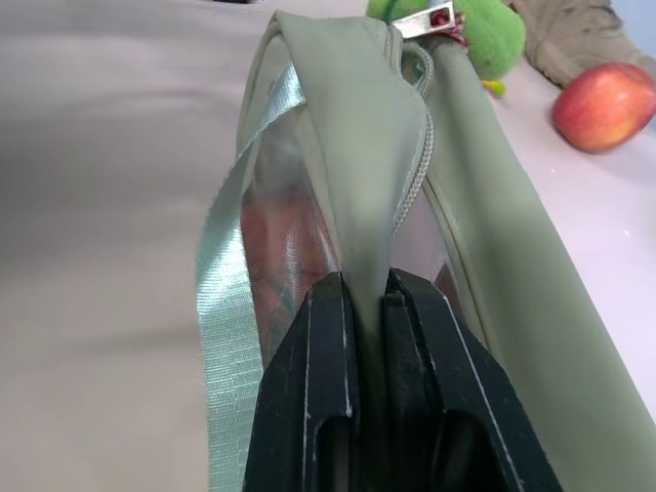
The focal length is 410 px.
1. How much distance separates the camera from pixel (434, 372)? Tell me briefly.
0.061 meters, roughly.
2. Distance of pixel (363, 37) from the lens? Answer in a sentence.
Pixel (363, 37) sits about 0.126 meters away.
3. For this image, is pixel (543, 117) less than 0.6 meters away from the camera?
Yes
4. Between pixel (543, 117) and pixel (396, 320), how far is it? Answer in a sentence.
My estimate is 0.473 meters.
5. Which has the lower depth value, pixel (357, 104) or pixel (396, 320)? Answer in a sentence.
It looks like pixel (396, 320) is nearer.
